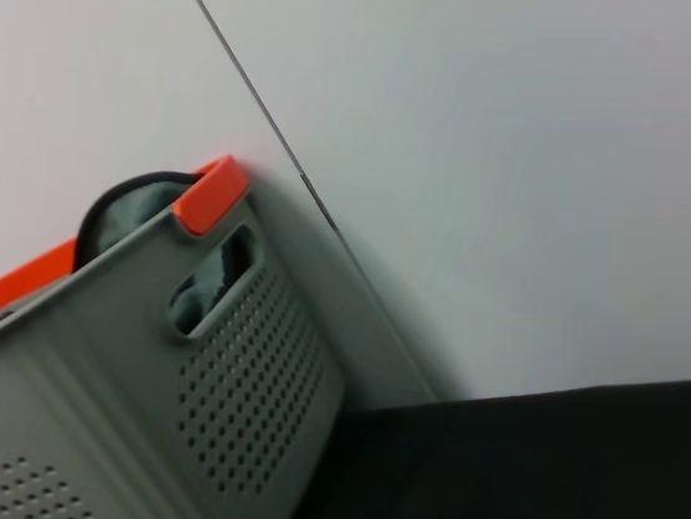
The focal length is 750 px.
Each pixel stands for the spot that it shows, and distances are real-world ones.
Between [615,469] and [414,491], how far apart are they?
112 mm

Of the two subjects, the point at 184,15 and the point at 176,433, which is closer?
the point at 176,433

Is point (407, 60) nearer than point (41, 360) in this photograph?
No

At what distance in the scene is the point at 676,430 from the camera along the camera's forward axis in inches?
14.48

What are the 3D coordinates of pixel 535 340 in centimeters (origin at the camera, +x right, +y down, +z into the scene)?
(12.9, 5.5, 51.2)

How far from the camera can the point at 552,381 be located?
1.708ft

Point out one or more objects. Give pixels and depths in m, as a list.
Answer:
- white wall (500, 159): 0.465 m

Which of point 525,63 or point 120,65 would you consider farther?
point 120,65

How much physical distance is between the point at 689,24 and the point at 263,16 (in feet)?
0.815

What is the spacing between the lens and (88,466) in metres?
0.364

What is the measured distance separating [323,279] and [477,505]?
22.1 cm

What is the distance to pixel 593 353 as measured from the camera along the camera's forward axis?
499mm

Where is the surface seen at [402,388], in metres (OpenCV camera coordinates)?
(0.044, 0.099, 0.576)

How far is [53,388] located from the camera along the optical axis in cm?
35.0

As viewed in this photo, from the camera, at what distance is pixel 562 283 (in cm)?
48.6

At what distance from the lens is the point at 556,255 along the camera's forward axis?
0.479 m

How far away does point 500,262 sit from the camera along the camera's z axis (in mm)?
495

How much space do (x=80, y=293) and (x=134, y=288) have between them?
34 millimetres
